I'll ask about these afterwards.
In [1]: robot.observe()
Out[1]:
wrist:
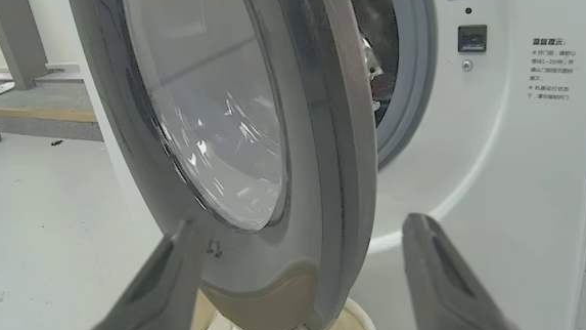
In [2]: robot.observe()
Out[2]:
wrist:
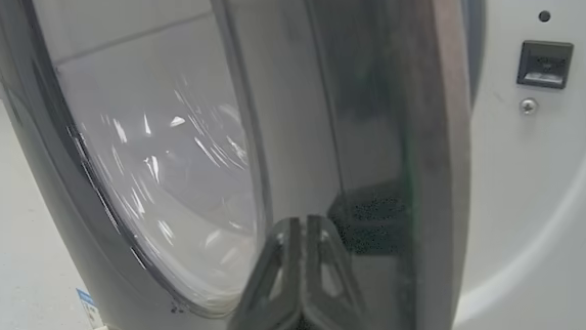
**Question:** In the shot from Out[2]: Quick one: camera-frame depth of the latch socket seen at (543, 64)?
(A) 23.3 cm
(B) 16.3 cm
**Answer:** A

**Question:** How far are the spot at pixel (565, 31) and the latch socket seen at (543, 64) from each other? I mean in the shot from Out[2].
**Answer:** 1.8 cm.

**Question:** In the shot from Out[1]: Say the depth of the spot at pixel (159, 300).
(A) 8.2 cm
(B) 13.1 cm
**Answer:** A

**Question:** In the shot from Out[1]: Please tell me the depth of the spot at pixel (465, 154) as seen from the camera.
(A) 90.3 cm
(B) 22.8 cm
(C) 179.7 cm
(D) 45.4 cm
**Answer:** D

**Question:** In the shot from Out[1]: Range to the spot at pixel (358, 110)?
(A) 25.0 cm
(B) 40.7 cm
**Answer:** A

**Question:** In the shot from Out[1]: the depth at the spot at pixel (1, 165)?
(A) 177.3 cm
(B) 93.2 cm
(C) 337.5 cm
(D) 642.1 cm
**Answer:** A

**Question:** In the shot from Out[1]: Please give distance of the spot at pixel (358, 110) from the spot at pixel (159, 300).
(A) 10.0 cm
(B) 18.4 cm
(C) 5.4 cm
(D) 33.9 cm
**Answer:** B

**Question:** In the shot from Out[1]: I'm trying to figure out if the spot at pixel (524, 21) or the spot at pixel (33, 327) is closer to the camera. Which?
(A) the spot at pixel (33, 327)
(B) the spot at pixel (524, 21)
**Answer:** B

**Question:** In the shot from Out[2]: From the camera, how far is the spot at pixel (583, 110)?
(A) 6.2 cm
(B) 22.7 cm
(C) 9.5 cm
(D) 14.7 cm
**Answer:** B

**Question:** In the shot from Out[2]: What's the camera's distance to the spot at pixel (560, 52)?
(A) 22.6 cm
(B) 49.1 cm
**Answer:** A

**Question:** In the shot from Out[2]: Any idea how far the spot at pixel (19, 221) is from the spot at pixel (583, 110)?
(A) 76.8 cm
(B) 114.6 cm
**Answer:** B

